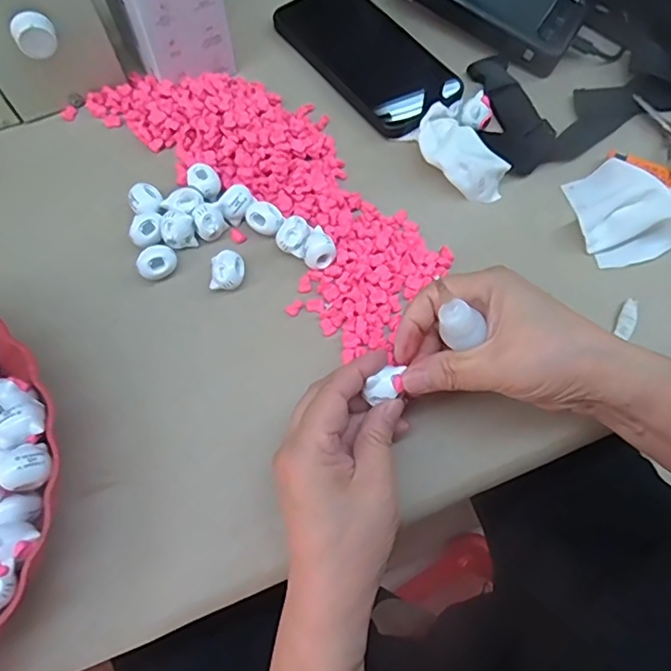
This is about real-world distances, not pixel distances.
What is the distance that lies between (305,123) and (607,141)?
22.9 cm

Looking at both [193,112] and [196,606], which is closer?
[196,606]

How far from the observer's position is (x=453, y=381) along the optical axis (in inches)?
11.17

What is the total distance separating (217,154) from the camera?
0.401 meters

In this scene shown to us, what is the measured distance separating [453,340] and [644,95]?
0.963 ft

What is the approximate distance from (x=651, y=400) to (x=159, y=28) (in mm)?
392

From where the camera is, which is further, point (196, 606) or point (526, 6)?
point (526, 6)

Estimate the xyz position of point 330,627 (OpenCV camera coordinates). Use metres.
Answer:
(-0.002, 0.137, 0.254)

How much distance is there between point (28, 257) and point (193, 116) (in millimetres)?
166

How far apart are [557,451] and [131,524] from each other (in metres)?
0.254

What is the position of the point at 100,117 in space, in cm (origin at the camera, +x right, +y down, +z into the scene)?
(-18.3, -17.0, 42.8)

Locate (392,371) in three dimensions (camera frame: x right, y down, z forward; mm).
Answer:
(31, 20, 298)

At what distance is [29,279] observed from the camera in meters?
0.411

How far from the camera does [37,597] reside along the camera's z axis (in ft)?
0.949

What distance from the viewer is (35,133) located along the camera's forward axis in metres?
0.428

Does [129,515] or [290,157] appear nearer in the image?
[129,515]

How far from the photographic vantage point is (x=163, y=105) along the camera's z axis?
416mm

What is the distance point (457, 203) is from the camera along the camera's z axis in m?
0.402

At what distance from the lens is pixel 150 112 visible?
41.7 cm

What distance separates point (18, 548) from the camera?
0.900 ft

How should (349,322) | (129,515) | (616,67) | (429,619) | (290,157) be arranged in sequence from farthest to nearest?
1. (429,619)
2. (616,67)
3. (290,157)
4. (349,322)
5. (129,515)

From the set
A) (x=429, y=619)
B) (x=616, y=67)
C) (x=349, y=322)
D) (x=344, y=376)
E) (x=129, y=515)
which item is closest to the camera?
(x=344, y=376)

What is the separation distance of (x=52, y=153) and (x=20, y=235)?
7.0 centimetres
